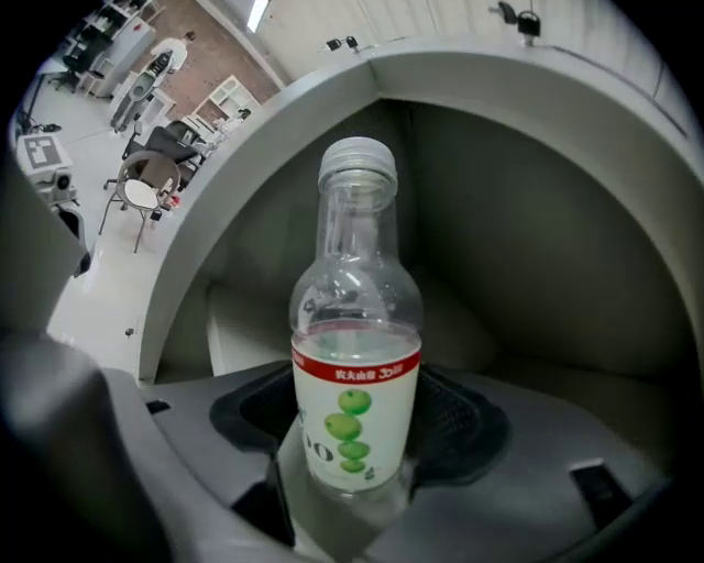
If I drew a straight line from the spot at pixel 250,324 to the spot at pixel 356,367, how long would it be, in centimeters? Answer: 14.1 cm.
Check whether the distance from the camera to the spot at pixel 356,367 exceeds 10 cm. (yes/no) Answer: No.
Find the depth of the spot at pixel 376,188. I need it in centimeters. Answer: 6.8 cm.
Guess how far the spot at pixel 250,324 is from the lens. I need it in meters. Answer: 0.146 m.
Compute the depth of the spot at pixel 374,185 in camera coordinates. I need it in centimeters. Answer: 6.7 cm.
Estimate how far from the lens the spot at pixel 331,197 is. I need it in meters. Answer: 0.071 m.
